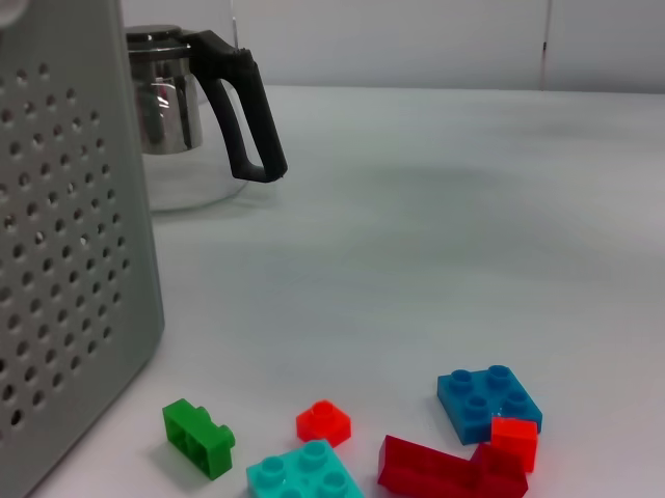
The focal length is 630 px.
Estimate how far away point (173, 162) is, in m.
0.48
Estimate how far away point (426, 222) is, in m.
0.43
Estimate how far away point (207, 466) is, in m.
0.23
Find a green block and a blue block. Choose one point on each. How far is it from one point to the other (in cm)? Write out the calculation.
Green block: pixel (206, 443), depth ≈ 23.0 cm
Blue block: pixel (472, 396), depth ≈ 25.0 cm
Difference across the image ≈ 10.2 cm
Depth difference = 25.0 - 23.0 = 2.0 cm
Distance = √(difference across the image² + depth difference²) = √(10.2² + 2.0²) = 10.4 cm
